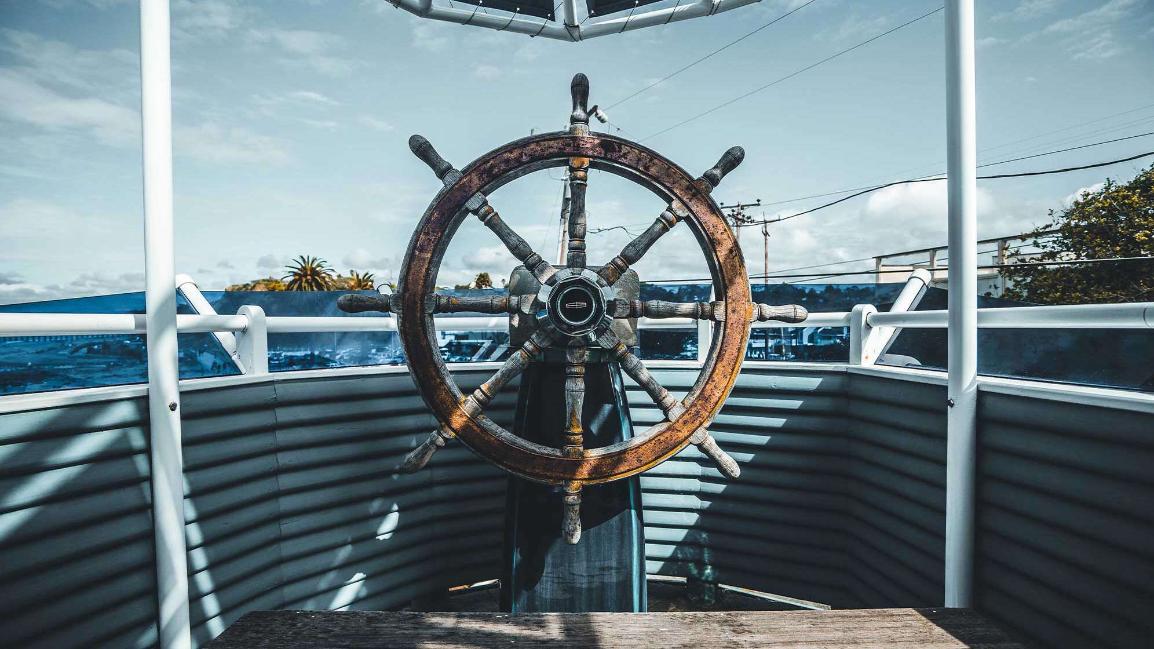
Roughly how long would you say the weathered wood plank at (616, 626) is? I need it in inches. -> My estimate is 53.8 in.
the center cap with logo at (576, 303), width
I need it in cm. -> Best guess: 15.3 cm.
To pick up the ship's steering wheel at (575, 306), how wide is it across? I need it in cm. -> I'd say 99.9 cm.
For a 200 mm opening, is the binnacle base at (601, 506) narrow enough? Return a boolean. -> false
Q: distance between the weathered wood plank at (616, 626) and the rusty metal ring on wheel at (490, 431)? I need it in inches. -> approx 18.6 in
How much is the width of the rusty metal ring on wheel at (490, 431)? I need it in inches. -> Probably around 29.7 in.
